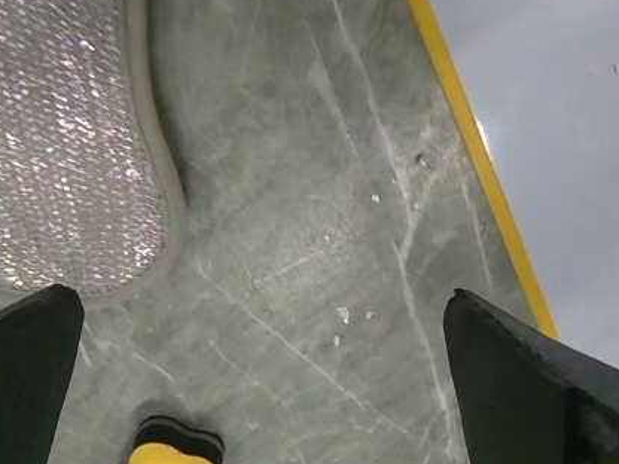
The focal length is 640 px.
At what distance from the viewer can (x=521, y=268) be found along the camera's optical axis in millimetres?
238

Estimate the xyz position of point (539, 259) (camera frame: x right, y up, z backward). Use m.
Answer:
(0.083, -0.010, -0.237)

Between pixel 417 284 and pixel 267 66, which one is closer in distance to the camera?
pixel 267 66

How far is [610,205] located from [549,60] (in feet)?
0.191

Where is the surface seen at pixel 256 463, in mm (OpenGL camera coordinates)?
(-24, -102, -284)

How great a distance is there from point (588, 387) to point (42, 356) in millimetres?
97

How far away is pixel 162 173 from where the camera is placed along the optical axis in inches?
8.10

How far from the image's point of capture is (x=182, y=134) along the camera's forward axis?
0.706ft

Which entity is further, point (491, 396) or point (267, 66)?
point (267, 66)

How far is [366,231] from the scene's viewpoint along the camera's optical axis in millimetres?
232

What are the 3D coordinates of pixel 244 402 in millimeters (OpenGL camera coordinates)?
(-27, -71, -268)

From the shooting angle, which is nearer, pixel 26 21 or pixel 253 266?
pixel 26 21

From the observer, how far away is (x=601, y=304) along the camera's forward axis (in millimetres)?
245

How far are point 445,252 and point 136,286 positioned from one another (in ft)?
0.363

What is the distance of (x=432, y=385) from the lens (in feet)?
0.866

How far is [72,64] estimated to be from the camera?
18.9 cm

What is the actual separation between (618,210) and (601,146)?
0.026 metres

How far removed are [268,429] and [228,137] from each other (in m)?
0.131

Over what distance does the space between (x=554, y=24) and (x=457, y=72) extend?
32 millimetres

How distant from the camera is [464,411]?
13.6 cm

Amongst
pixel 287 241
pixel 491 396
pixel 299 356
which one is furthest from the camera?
pixel 299 356

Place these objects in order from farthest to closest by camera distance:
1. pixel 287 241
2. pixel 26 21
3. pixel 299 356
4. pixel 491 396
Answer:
pixel 299 356
pixel 287 241
pixel 26 21
pixel 491 396

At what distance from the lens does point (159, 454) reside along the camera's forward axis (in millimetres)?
259
